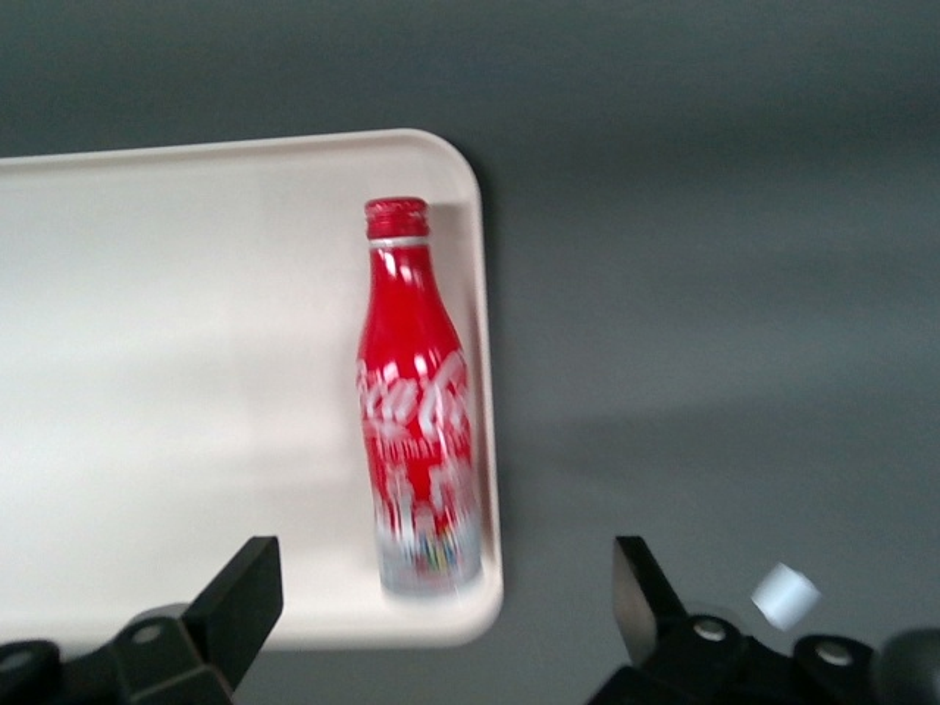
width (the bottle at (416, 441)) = 0.052 m
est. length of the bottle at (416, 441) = 0.185 m
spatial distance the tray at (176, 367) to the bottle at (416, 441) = 0.146 m
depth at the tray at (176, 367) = 0.303 m
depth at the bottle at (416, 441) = 0.257 m
